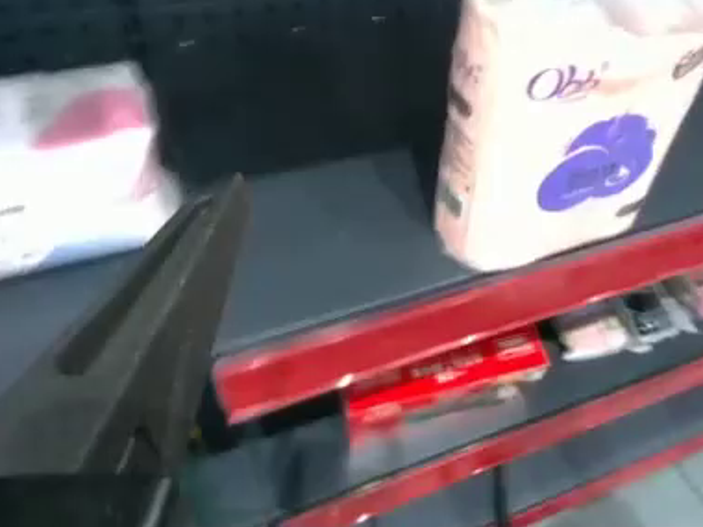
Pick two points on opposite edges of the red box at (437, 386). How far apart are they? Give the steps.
Real size ≈ 23.7 cm
Opposite edges: (349, 416), (543, 351)
Size in pixels = √((543 − 349)² + (416 − 351)²) = 205 px
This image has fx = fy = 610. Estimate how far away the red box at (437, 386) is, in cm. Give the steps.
Distance = focal length × real size / size in pixels = 610 × 23.7 / 205 = 70.5 cm
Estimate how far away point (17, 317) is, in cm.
35.2
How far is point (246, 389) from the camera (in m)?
0.365
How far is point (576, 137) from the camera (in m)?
0.341
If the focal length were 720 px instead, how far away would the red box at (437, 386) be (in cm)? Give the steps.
Distance = focal length × real size / size in pixels = 720 × 23.7 / 205 = 83.2 cm
